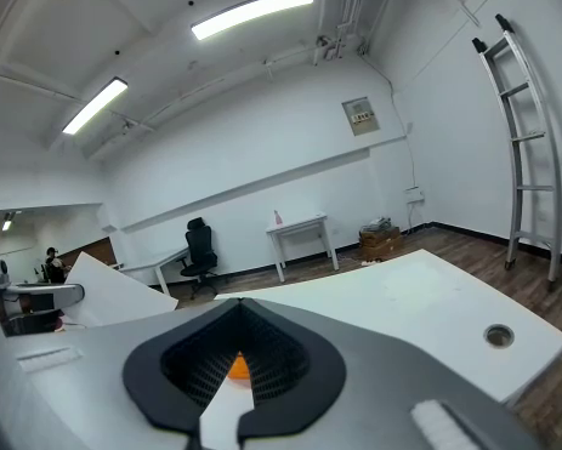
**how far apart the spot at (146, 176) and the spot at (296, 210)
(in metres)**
2.56

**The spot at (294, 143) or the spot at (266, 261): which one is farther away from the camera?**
spot at (266, 261)

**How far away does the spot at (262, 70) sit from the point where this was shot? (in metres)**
2.05

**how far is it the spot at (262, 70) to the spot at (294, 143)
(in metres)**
1.16

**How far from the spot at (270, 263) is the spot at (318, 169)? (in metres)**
1.52

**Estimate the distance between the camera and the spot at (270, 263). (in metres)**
2.71

